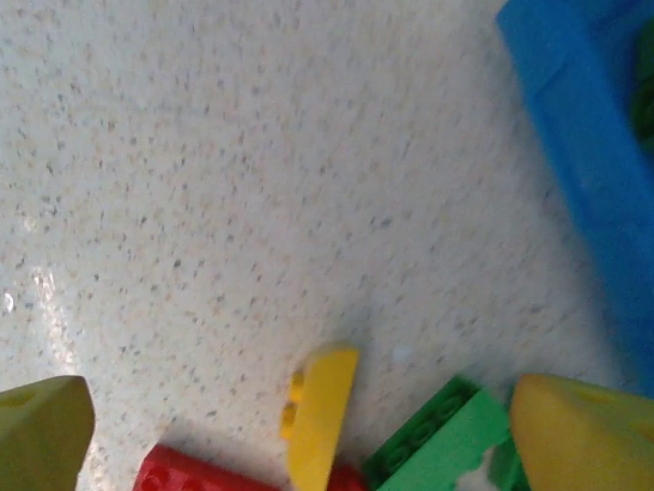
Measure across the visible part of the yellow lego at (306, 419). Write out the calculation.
Actual size ≈ 2.8 cm
Opposite edges: (281, 413), (342, 428)
Size in pixels = √((342 - 281)² + (428 - 413)²) = 63 px
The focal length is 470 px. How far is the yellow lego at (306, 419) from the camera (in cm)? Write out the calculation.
Depth = focal length · actual size / size in pixels = 470 · 2.8 / 63 = 20.9 cm
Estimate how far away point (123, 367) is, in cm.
22.3
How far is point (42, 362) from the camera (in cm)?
22.2
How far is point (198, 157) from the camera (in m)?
0.238
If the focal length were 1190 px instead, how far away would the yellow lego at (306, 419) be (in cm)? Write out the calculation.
Depth = focal length · actual size / size in pixels = 1190 · 2.8 / 63 = 52.9 cm
